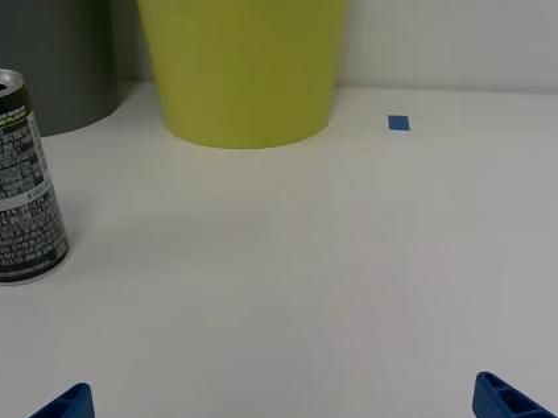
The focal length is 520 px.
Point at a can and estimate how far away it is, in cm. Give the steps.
Position in the image: (15, 211)
Edge pixels: (19, 75), (19, 281)
Apparent size = 281 - 75 = 206 px
Real size ≈ 10.8 cm
Distance = focal length × real size / apparent size = 520 × 10.8 / 206 = 27.3 cm
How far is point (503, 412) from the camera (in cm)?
12.2
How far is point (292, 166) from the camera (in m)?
0.408
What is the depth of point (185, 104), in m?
0.428
